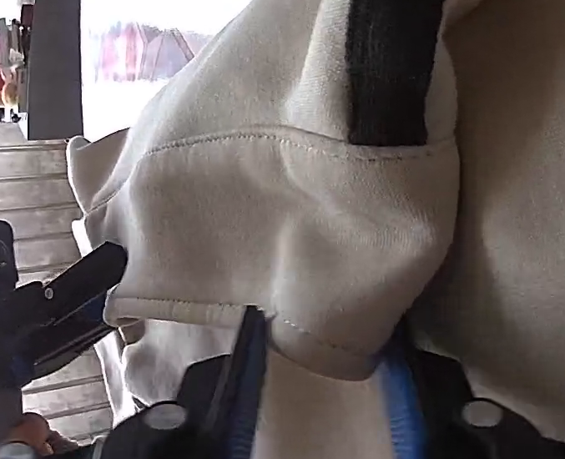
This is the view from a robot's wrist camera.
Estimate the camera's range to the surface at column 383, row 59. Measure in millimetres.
95

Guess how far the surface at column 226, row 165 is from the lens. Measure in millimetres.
140

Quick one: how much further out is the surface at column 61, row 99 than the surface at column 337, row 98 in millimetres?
1298

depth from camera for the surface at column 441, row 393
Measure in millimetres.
90

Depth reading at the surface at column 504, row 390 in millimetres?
102

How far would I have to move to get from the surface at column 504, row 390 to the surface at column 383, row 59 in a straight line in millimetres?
76

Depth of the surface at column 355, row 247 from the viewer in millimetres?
115

